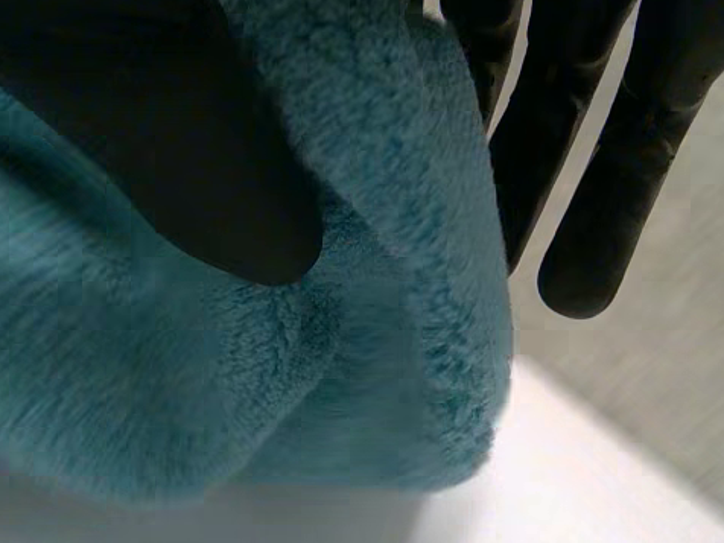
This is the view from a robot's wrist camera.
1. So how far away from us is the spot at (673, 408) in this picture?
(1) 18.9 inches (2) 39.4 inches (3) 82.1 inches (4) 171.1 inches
(1)
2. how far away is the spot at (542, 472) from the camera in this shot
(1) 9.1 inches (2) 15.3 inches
(2)
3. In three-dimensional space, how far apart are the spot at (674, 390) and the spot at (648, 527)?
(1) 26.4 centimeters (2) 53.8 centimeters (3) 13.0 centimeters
(3)
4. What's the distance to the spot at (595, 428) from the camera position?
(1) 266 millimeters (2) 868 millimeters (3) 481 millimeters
(3)
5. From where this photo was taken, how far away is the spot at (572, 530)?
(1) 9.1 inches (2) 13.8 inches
(2)
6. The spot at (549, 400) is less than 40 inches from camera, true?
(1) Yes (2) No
(1)
